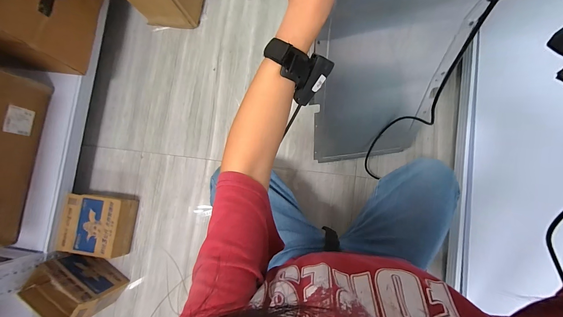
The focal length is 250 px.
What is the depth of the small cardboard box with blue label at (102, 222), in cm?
88.9
